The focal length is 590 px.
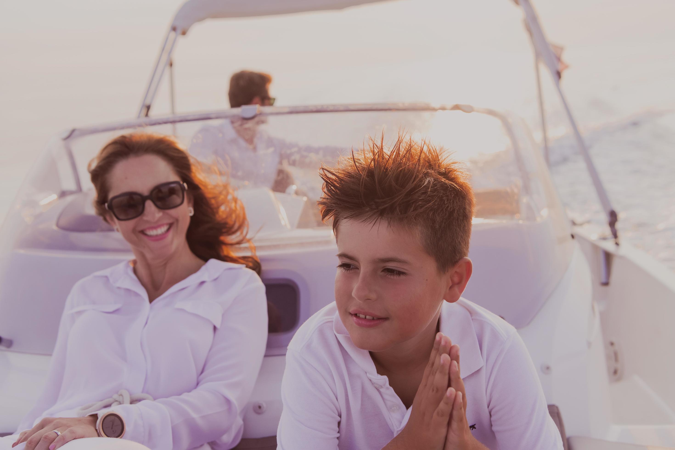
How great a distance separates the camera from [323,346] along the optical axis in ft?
3.63

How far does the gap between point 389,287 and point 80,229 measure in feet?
4.48

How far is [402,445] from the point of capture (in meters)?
0.99

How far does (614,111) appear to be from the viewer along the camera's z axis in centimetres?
1185

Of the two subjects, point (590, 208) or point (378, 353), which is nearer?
point (378, 353)

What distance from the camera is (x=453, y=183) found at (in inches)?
41.5

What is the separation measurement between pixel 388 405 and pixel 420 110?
1303 mm

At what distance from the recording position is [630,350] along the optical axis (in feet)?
8.77

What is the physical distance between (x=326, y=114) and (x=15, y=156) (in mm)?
7830

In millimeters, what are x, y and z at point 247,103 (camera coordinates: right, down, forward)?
(-429, -581, 2811)

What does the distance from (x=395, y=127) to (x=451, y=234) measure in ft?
3.73

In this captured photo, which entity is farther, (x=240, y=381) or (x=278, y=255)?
(x=278, y=255)

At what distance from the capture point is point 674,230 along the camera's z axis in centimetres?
671

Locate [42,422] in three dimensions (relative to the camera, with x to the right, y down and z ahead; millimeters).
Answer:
(-613, 409, 1219)

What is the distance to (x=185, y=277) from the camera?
5.39 ft

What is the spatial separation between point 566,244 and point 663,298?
0.70 metres

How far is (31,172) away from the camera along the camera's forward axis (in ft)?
6.96

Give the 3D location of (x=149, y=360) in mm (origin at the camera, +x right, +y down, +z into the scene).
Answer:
(-469, 338, 1464)

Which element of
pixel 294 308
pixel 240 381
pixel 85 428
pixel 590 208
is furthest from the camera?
pixel 590 208

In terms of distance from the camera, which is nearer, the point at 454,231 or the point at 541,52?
the point at 454,231

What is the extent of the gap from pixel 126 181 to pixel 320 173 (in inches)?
29.4

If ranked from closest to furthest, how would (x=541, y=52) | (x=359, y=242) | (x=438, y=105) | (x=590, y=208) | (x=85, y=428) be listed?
(x=359, y=242), (x=85, y=428), (x=438, y=105), (x=541, y=52), (x=590, y=208)

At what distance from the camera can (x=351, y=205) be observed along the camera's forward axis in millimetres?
1006
